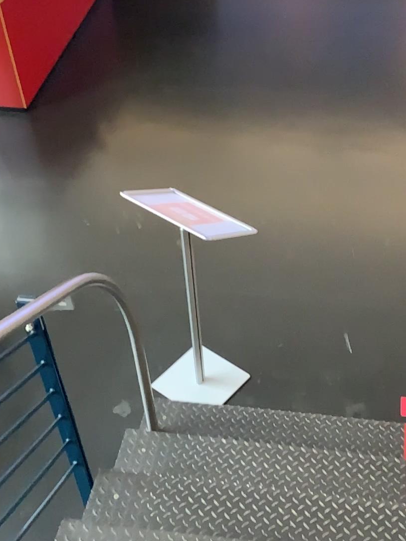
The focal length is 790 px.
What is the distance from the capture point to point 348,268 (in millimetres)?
4141

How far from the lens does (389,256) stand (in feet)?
13.7

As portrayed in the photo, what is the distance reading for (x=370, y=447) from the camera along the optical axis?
3065 millimetres

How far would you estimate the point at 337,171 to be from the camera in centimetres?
473

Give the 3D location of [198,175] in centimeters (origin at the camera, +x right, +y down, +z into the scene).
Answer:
(-2, -57, 471)

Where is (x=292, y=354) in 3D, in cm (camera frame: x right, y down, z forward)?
(43, 40, 375)

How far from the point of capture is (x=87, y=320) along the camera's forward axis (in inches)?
152

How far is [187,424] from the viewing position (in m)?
3.26

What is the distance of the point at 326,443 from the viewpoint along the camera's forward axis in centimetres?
310

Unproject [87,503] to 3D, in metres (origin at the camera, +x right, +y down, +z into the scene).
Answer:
(-0.39, 0.79, 2.70)

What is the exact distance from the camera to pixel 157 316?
159 inches

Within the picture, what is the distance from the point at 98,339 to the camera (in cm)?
383

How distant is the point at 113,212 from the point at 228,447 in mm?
1940
